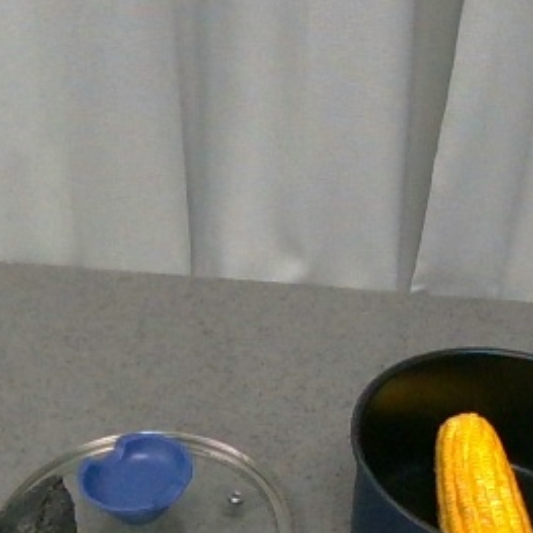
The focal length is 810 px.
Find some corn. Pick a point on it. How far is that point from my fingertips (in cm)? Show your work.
Where the fingertips would meet: at (402, 529), depth ≈ 10.2 cm
Corn: at (483, 509), depth ≈ 40.4 cm
Forward = object depth - fingertip depth = 40.4 - 10.2 = 30.2 cm
Right of the fingertips ≈ 6.7 cm
Down from the fingertips ≈ 5.4 cm
Total distance = sqrt(forward^2 + right^2 + down^2) = sqrt(30.2^2 + 6.7^2 + 5.4^2) = 31.4 cm
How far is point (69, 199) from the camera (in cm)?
69.5
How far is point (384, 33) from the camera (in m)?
0.594
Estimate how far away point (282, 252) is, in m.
0.718
